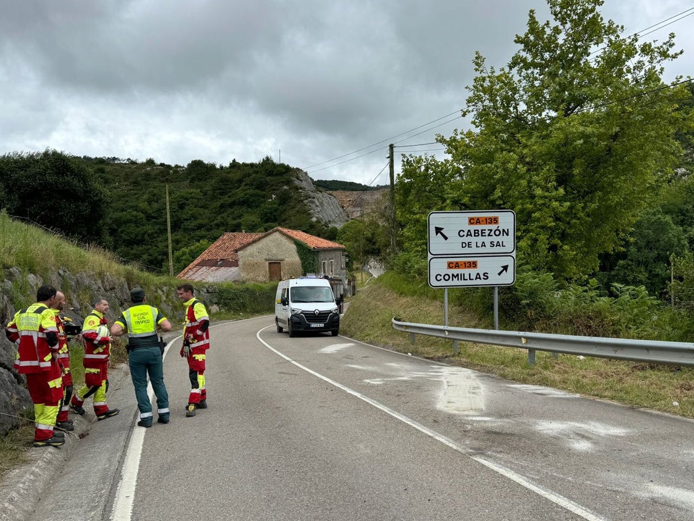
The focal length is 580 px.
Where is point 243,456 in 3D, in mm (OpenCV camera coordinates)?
(-1035, 1950, 5740)

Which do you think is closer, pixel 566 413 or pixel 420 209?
pixel 566 413

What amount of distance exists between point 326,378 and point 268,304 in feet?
125

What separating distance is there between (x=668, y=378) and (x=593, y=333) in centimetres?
419

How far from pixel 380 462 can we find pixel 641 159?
2131 centimetres

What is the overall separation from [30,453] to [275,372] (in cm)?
617

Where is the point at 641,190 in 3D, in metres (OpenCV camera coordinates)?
(12.09, -2.89, 23.70)

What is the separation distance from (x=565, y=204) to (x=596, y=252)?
4.91 m

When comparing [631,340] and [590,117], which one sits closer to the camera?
[631,340]

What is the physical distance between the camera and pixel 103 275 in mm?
19779

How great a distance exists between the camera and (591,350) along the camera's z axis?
30.3 ft

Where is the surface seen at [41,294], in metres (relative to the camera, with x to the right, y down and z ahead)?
(-3.48, 0.38, 6.54)

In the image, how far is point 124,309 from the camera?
20982mm

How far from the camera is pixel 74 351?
450 inches

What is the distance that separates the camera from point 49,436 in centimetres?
628

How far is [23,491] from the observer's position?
16.1 ft

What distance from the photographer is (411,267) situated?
24.1 m

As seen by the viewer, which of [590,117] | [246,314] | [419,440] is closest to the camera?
[419,440]

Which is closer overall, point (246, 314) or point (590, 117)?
point (590, 117)

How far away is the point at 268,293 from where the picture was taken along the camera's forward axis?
48.5 meters

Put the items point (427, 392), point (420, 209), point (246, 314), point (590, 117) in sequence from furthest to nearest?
point (246, 314)
point (420, 209)
point (590, 117)
point (427, 392)

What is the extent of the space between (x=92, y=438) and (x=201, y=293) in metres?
34.0

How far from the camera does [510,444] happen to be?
227 inches
